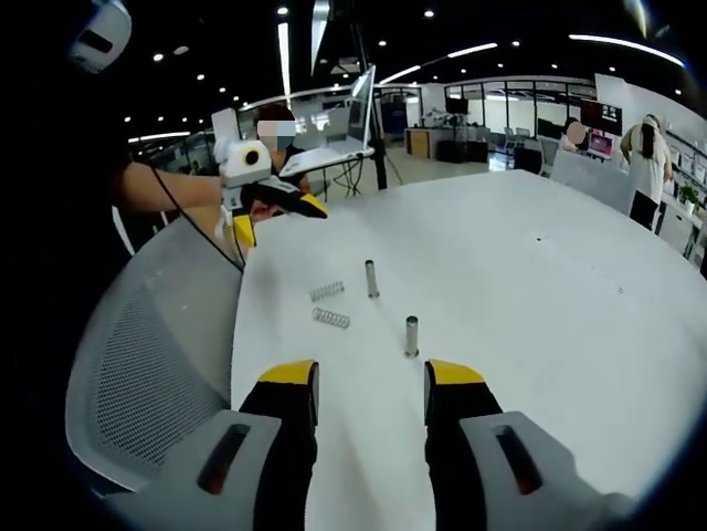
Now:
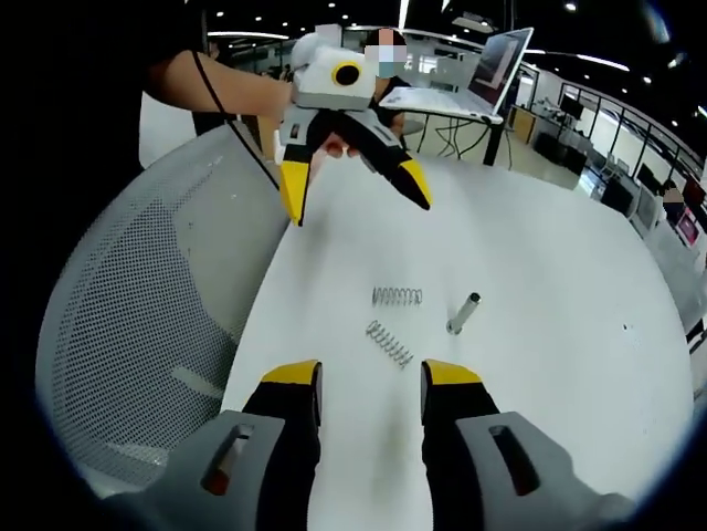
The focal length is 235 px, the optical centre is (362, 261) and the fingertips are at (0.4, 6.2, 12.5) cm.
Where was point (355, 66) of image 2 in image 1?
[254, 150]
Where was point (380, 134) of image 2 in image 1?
[283, 187]
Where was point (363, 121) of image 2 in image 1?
[270, 183]
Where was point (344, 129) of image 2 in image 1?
[261, 194]
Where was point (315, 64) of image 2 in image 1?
[231, 157]
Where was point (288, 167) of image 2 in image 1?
[238, 220]
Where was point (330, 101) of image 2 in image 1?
[247, 177]
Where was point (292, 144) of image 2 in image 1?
[234, 209]
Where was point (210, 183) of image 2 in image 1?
[177, 264]
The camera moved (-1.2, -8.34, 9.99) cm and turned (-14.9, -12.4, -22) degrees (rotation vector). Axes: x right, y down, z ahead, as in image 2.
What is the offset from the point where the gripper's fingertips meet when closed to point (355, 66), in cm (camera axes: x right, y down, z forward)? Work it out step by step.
In image 1: (254, 150)
Lens distortion: too large to triangulate
Depth by eye ≈ 14.3 cm
Right of the camera ≈ -0.6 cm
Down from the camera ≈ -16.0 cm
Offset = (right, down, depth) − fingertips = (-0.6, -16.0, 14.3) − (0.4, 6.2, 12.5) = (-1.0, -22.2, 1.8) cm
Would the fingertips close on that exact spot? no
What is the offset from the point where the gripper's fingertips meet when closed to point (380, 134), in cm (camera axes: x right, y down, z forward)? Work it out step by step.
In image 1: (283, 187)
Lens distortion: too large to triangulate
Depth by eye ≈ 19.9 cm
Right of the camera ≈ 1.7 cm
Down from the camera ≈ -12.1 cm
Offset = (right, down, depth) − fingertips = (1.7, -12.1, 19.9) − (0.4, 6.2, 12.5) = (1.3, -18.3, 7.4) cm
Would the fingertips close on that exact spot? no
